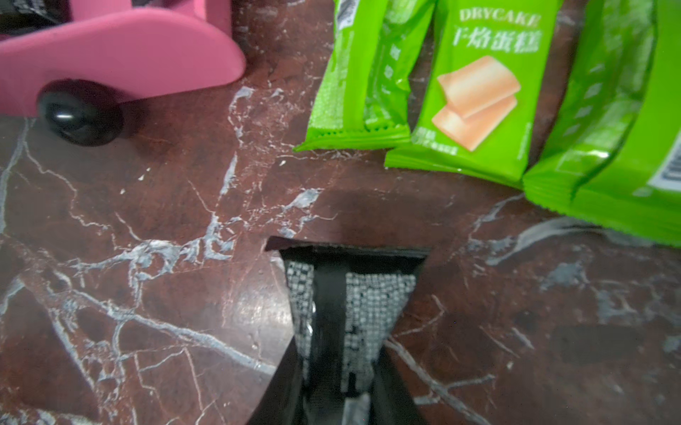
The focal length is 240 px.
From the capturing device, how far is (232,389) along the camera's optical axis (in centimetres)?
12.3

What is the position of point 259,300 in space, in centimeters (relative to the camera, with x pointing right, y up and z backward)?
(-3.8, -4.3, -12.2)

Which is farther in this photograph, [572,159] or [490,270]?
[490,270]

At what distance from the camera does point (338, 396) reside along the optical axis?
2.69 inches

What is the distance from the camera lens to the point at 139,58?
0.104m

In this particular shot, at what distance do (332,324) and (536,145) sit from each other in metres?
0.105

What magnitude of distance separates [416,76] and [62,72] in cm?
16.5

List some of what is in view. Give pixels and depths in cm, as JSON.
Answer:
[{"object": "red marble counter", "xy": [147, 294], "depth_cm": 13.6}]

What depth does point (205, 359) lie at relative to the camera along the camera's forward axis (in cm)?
12.7

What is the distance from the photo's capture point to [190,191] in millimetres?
133

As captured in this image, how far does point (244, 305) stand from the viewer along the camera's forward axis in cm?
12.3

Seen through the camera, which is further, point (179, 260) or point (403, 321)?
point (179, 260)

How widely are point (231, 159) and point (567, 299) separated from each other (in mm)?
162

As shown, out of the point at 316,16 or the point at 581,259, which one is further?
the point at 316,16

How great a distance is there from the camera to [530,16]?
3.38 inches

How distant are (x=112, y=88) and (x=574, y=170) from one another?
20.8 centimetres

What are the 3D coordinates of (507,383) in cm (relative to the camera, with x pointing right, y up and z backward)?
(7.0, -6.6, -9.7)

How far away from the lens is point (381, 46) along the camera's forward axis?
91 millimetres
